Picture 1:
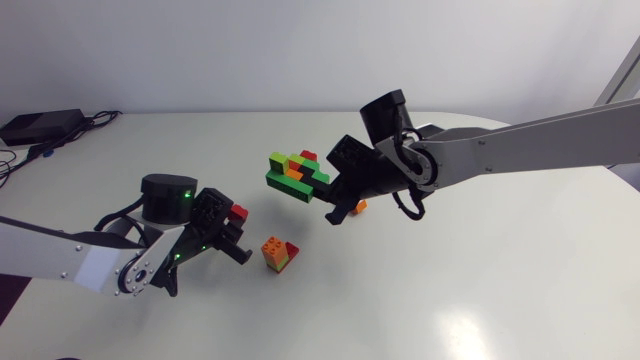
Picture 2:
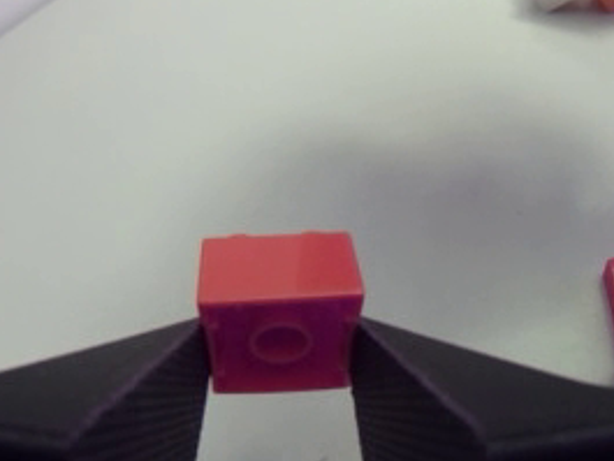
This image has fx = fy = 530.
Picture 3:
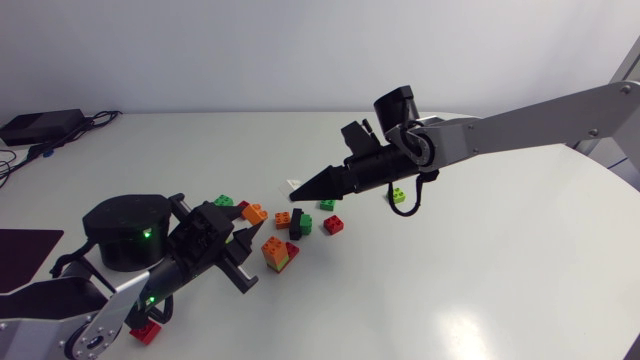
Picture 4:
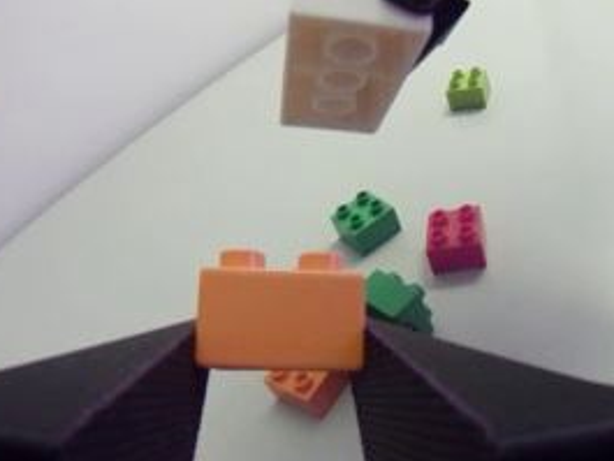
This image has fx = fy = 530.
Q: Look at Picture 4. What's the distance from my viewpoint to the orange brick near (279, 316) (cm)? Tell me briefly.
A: The orange brick near (279, 316) sits about 11 cm away.
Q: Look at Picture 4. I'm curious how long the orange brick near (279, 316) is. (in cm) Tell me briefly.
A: Looks like 3 cm.
